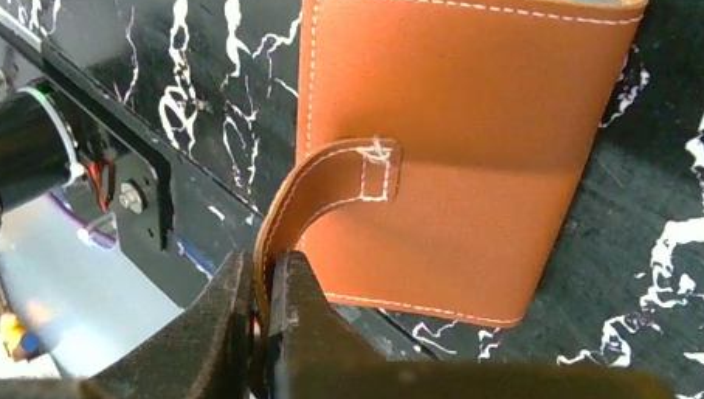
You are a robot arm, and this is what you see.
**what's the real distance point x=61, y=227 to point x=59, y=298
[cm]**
Around 13 centimeters, point to point.

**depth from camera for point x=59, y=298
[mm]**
Estimated at 613 millimeters.

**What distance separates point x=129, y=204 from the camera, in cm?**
Close to 38 centimeters.

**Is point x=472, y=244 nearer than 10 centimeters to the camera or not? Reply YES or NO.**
NO

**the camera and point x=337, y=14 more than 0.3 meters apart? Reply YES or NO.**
NO

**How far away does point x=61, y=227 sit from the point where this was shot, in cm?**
I'd estimate 51 centimeters.

